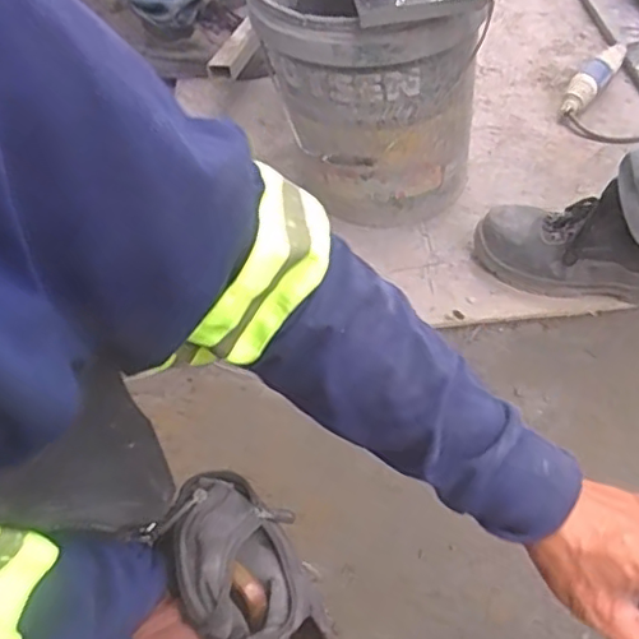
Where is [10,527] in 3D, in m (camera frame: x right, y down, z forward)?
(-0.127, 0.089, 0.322)

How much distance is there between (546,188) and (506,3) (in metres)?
0.613

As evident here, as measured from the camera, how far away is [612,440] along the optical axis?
2.587 feet

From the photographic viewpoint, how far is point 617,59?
1198 mm

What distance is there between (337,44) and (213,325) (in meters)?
0.565

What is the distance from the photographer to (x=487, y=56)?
130.8 centimetres

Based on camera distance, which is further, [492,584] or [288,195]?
[492,584]

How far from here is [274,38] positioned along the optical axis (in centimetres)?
89.3

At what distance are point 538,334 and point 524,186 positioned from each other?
0.914 ft

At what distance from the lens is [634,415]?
0.800 m

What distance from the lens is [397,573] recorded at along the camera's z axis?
71.9cm

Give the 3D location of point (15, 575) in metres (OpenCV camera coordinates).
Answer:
(-0.127, 0.112, 0.326)

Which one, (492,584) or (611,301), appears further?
(611,301)

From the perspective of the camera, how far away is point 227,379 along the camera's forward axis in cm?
92.9

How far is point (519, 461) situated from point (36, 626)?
0.260 meters

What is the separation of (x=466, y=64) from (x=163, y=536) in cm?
71.1

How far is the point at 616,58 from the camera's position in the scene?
1.198m

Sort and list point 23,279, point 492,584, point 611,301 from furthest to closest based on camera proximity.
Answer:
point 611,301 → point 492,584 → point 23,279

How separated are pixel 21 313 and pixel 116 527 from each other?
0.159 m

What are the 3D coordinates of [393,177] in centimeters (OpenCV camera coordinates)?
(11.0, -19.1, 97.6)

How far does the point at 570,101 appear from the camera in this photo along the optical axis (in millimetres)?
1142

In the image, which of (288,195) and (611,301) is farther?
(611,301)

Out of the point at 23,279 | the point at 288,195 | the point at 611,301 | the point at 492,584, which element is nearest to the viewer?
the point at 23,279
